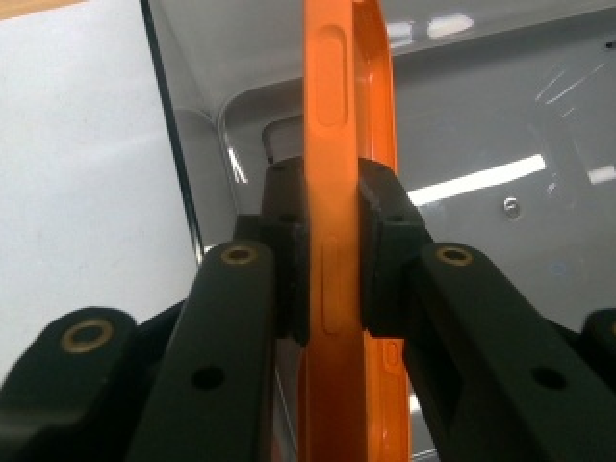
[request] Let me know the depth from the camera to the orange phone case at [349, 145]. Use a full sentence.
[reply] From the lens, the orange phone case at [349, 145] is about 10.0 cm away.
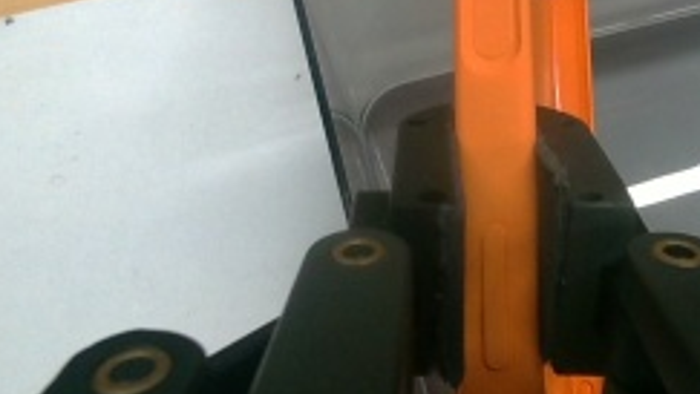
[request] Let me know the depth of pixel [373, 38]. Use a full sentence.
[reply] From the lens, pixel [373, 38] is about 22.8 cm away.
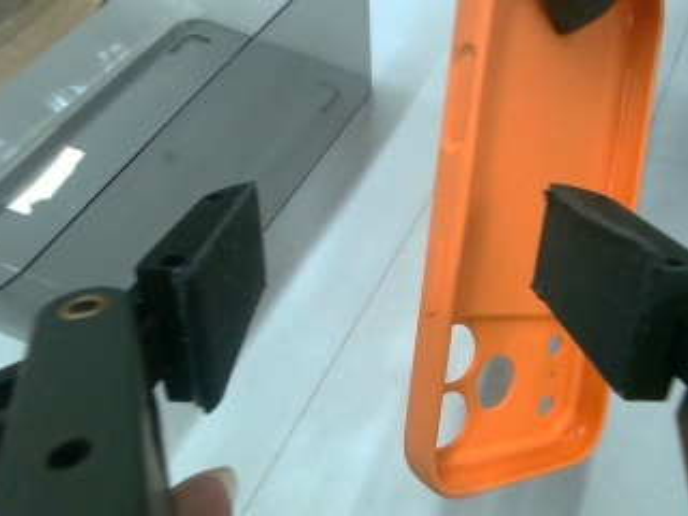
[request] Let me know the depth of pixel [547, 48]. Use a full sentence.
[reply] From the lens, pixel [547, 48] is about 13.0 cm away.
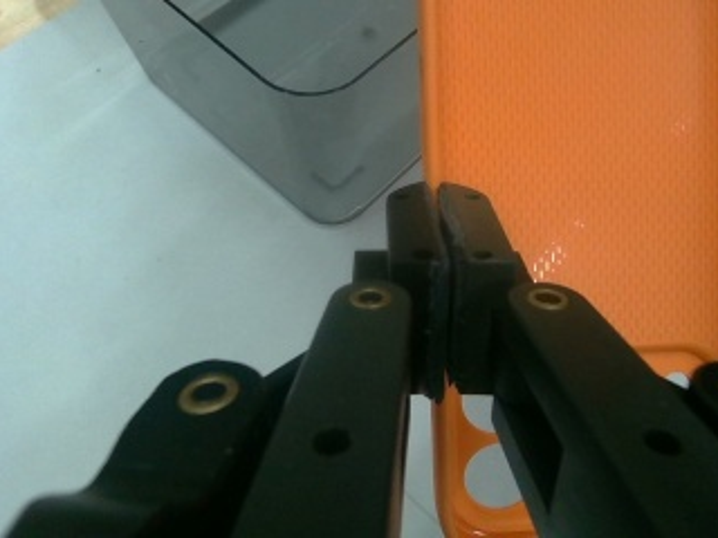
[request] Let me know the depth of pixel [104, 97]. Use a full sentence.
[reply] From the lens, pixel [104, 97] is about 28.6 cm away.
